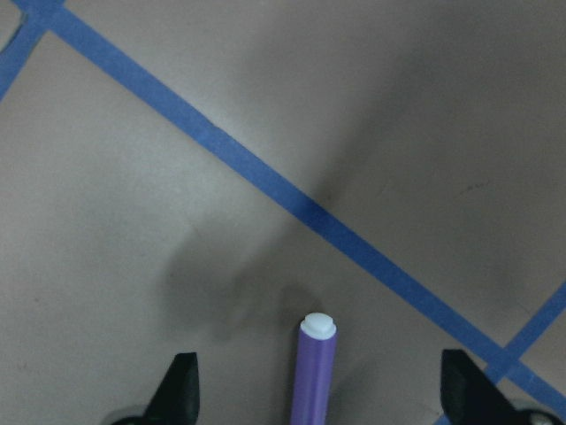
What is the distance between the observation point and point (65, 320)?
0.175m

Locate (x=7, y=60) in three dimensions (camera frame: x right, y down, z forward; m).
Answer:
(-0.102, -0.056, 0.150)

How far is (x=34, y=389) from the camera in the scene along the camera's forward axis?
181 millimetres

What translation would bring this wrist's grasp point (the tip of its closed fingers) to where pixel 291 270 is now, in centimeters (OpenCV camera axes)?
(-1.0, -3.3, 1.6)

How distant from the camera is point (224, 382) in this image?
0.186 meters

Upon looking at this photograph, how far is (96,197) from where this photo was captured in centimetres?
16.4

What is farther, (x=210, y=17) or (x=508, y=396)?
(x=508, y=396)

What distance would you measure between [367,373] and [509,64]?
145 millimetres

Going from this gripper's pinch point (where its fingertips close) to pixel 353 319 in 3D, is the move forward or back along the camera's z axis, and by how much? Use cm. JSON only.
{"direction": "forward", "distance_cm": 2.3}

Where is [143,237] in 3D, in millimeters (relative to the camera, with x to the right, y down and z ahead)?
(-58, 10, 169)

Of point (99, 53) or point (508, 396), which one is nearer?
point (99, 53)

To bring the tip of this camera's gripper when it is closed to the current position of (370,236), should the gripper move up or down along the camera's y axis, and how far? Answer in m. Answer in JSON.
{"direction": "up", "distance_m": 0.048}

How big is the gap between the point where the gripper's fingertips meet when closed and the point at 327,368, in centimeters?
1.9

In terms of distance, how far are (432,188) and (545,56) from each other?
67 mm

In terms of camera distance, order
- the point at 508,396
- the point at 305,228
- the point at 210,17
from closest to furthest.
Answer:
1. the point at 210,17
2. the point at 305,228
3. the point at 508,396

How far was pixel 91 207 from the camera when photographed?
0.165 m

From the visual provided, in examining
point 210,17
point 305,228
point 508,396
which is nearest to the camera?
point 210,17

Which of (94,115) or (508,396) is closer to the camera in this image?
(94,115)

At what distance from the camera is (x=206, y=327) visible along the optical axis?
17.9 centimetres

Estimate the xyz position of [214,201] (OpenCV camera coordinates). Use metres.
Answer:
(-0.029, -0.005, 0.167)

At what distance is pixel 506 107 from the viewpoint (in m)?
0.166

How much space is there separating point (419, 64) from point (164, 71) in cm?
9.8

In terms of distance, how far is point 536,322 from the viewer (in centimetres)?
18.9

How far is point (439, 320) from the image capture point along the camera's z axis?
0.610 ft

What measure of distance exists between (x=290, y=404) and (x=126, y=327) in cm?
8.2

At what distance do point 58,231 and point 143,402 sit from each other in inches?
3.36

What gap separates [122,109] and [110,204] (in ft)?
0.125
